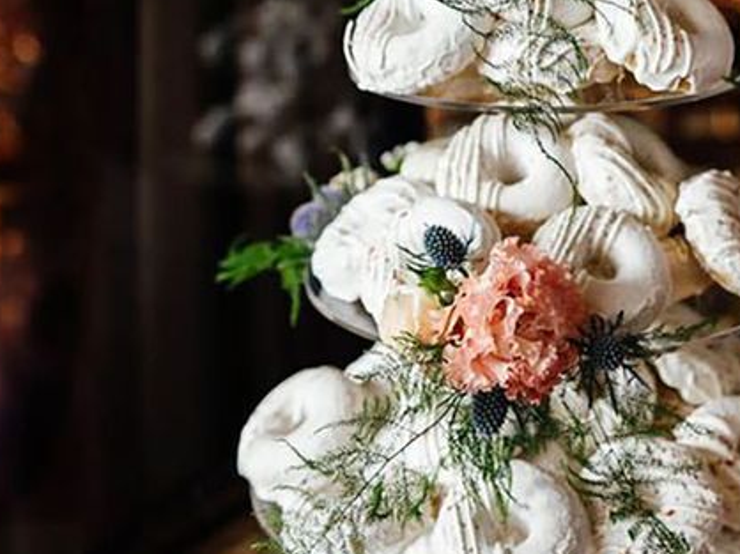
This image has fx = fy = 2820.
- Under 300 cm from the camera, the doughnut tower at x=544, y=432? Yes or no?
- Yes
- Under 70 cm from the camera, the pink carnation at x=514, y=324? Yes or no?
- No
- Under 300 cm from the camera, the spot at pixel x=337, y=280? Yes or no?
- Yes
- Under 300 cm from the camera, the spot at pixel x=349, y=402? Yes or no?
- Yes
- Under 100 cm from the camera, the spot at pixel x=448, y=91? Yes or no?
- No
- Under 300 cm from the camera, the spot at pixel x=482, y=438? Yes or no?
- Yes
